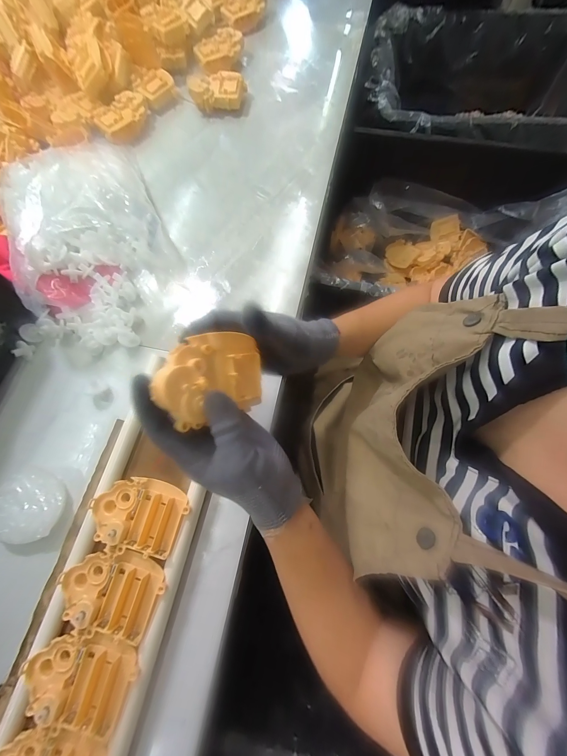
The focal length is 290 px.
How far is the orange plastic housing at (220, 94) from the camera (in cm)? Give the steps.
Opposite edges: (188, 90), (247, 90)
True size ≈ 11.1 cm
Size in pixels = 247 - 188 = 59 px
Distance = focal length * true size / size in pixels = 290 * 11.1 / 59 = 54.6 cm
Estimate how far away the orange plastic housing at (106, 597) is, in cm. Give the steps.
Opposite edges: (61, 587), (165, 587)
True size ≈ 10.5 cm
Size in pixels = 165 - 61 = 104 px
Distance = focal length * true size / size in pixels = 290 * 10.5 / 104 = 29.3 cm
